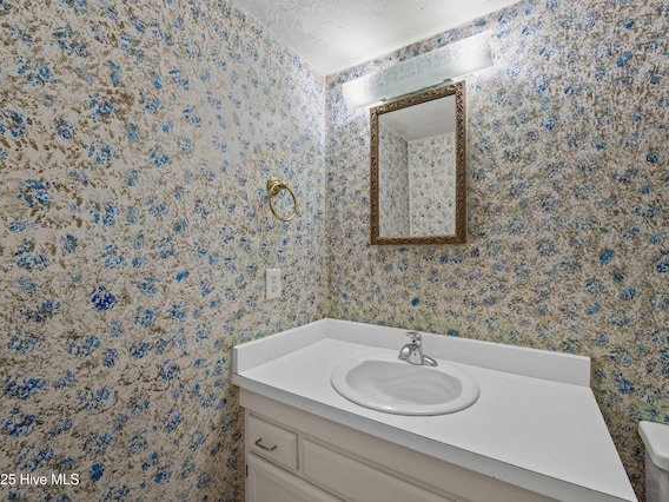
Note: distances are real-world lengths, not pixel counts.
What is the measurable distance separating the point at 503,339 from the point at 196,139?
4.40ft

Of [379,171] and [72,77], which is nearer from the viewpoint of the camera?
[72,77]

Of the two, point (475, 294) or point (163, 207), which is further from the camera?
point (475, 294)

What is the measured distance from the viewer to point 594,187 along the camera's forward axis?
1.01 m

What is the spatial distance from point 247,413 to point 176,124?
3.43 feet

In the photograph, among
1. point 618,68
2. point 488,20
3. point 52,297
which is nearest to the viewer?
point 52,297

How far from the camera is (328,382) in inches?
42.7

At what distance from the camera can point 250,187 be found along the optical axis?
50.7 inches

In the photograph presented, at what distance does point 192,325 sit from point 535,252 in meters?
1.24

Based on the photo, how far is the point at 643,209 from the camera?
0.94m

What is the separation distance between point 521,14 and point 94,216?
158 cm

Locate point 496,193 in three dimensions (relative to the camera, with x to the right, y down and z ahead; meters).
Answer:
(0.63, -0.22, 1.19)

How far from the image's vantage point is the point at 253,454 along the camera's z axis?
1166mm

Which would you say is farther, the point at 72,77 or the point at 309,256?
the point at 309,256

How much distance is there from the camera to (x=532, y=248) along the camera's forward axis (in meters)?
1.11

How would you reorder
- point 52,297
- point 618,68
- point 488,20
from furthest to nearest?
point 488,20 → point 618,68 → point 52,297

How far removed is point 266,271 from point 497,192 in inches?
38.8

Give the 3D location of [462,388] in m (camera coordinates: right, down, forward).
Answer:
(0.42, 0.45, 1.00)

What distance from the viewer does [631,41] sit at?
957 mm

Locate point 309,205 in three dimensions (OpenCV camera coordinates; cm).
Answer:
(-12, -23, 157)

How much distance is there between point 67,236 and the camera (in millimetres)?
826

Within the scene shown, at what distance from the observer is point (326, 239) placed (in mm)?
1685

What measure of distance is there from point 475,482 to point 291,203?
47.3 inches
